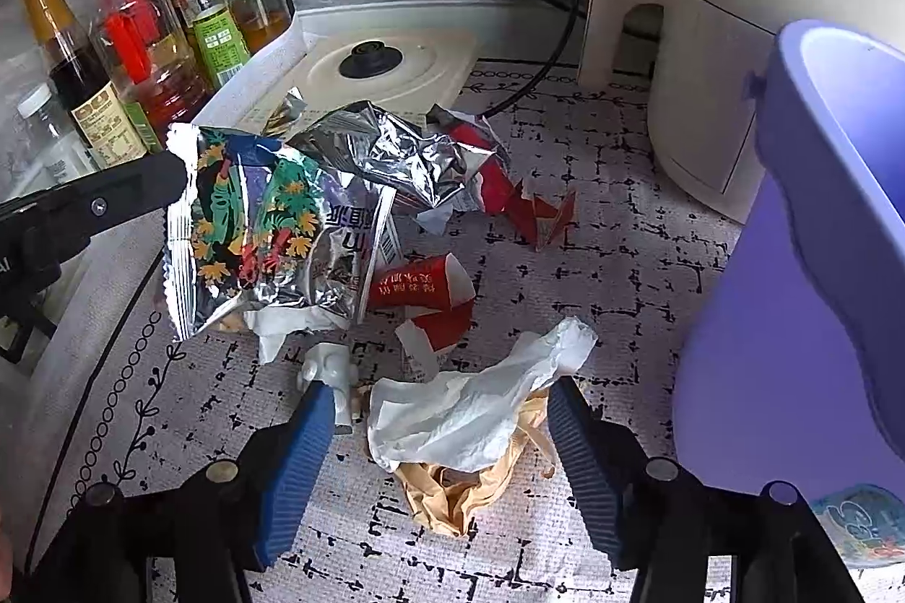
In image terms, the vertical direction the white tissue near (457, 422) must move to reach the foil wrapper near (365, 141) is up.
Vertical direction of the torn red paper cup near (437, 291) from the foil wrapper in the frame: down
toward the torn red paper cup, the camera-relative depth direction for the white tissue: farther
